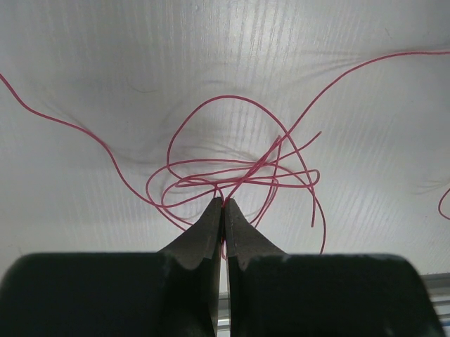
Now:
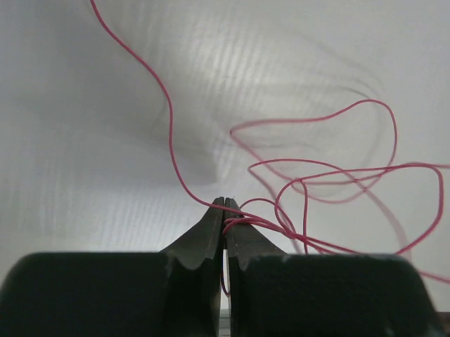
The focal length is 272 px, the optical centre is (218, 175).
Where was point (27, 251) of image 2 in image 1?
hidden
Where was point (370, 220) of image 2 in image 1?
[364, 190]
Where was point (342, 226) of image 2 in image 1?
[331, 202]
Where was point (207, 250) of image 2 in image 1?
on the gripper
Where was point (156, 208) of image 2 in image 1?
[136, 223]
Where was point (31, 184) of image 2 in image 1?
[32, 227]
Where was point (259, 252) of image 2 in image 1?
on the gripper
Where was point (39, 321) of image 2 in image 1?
on the gripper
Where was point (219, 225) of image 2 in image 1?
on the gripper
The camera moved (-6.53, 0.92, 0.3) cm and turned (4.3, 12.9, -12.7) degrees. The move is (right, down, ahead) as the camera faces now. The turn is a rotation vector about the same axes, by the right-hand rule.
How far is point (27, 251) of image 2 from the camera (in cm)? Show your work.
In image 1: hidden, so can't triangulate
Depth ≈ 15.7 cm
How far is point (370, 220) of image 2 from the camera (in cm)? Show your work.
In image 1: (364, 190)
Lens distortion: small
With the camera's turn undone = (364, 190) rotated by (-4.3, -12.9, 12.7) degrees = (286, 231)
Shift in x = 286 − 370 = -84 px
Pixels from centre = 286 − 218 = 68 px
Depth = (focal length × move right − pixels from centre × move ahead) ÷ shift = (272 × (-6.53) − 68 × 0.3) ÷ (-84) = (-1776.16 − 20.4) ÷ (-84) = -1796.56 ÷ (-84) = 21.4 cm
